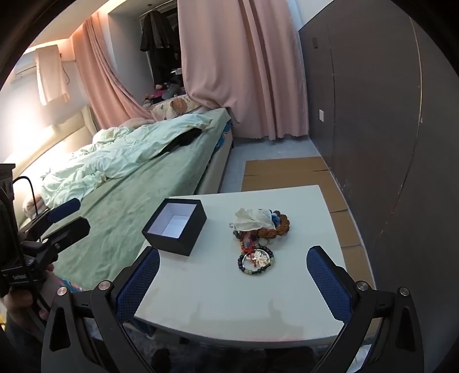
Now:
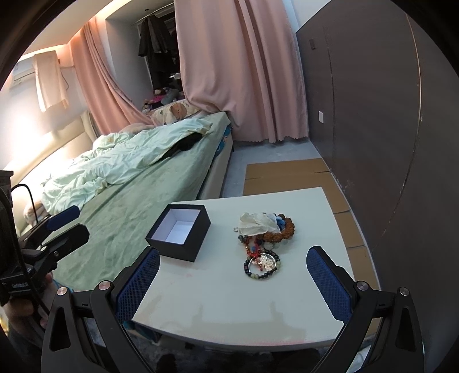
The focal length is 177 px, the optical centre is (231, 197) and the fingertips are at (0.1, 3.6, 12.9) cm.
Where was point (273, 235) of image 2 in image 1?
[268, 231]
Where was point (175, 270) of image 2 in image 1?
[170, 264]
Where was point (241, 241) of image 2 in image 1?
[236, 236]
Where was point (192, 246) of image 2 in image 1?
[187, 240]
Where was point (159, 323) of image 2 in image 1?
[157, 319]
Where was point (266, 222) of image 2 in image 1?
[261, 218]
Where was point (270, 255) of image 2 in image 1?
[265, 251]
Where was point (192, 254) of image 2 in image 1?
[187, 248]
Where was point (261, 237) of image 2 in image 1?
[256, 233]
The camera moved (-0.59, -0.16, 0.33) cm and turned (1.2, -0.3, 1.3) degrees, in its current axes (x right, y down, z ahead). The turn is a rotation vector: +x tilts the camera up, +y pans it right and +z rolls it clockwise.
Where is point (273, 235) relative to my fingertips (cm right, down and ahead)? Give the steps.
In image 1: (268, 231)
Lens distortion: small
With the camera's turn undone = (268, 231) rotated by (-1.2, 0.3, -1.3) degrees = (270, 234)
Parallax in x = 270 - 273 = -3 px, too small to triangulate
Depth: about 30.6 cm
Right of the camera: about 7.6 cm
Down from the camera: about 6.7 cm
Offset = (right, down, depth) - fingertips = (7.6, 6.7, 30.6) - (0.1, 3.6, 12.9) = (7.5, 3.1, 17.7) cm
Would the fingertips close on that exact spot? no
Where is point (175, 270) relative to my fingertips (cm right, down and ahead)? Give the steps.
In image 1: (170, 264)
Lens distortion: too large to triangulate
Depth: about 33.0 cm
Right of the camera: about -11.6 cm
Down from the camera: about 15.0 cm
Offset = (right, down, depth) - fingertips = (-11.6, 15.0, 33.0) - (0.1, 3.6, 12.9) = (-11.7, 11.4, 20.1) cm
Would the fingertips close on that exact spot? no
